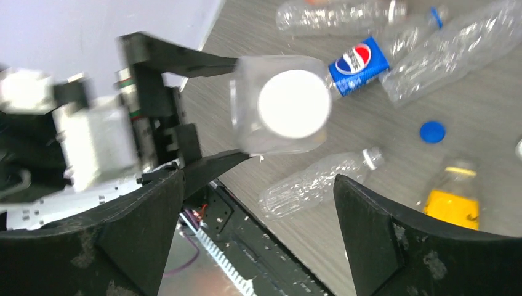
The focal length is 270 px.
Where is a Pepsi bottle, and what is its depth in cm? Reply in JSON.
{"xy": [375, 55], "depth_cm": 37.8}
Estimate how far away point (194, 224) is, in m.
0.608
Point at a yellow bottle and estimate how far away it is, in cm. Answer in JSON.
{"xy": [452, 205], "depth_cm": 30.6}
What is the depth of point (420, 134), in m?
0.367
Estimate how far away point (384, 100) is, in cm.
41.0
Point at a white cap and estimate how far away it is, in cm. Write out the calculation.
Position in the image: (294, 100)
Endpoints: (257, 104), (331, 104)
Size in the image = 331 − 257 = 74 px
Actual size ≈ 4.2 cm
Distance from the camera = focal length × actual size ÷ size in the image = 270 × 4.2 ÷ 74 = 15.3 cm
